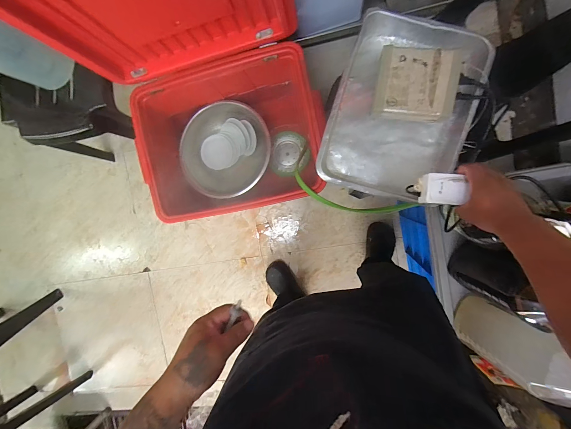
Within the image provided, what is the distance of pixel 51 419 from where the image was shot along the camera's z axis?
4.614ft

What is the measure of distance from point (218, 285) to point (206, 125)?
739mm

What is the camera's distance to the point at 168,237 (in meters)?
1.27

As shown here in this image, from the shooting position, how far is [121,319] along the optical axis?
1.33 m

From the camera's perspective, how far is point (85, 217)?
134.6 cm

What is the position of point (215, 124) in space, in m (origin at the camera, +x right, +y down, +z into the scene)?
(-0.281, -0.363, 1.039)

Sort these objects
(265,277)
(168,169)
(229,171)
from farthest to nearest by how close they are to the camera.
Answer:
(265,277) → (229,171) → (168,169)

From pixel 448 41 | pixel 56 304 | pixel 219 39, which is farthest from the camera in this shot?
pixel 56 304

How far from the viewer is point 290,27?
0.68 metres

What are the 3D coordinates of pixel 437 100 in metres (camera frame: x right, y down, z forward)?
(0.348, -0.258, 0.582)

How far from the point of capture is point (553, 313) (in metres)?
0.31

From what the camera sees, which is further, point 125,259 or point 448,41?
point 125,259

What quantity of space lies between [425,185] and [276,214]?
0.74 m

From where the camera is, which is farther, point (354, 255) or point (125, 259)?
point (125, 259)

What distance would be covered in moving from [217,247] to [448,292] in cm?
94.5

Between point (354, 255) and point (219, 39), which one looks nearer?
point (219, 39)

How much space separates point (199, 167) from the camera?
108.3 centimetres

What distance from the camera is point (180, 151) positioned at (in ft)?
3.31

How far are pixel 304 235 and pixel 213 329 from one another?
2.829 feet

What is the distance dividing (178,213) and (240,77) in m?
0.53

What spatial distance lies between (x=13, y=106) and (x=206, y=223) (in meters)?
0.79

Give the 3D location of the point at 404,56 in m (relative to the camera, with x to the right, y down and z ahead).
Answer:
(0.272, -0.358, 0.582)

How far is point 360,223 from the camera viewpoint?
1131mm
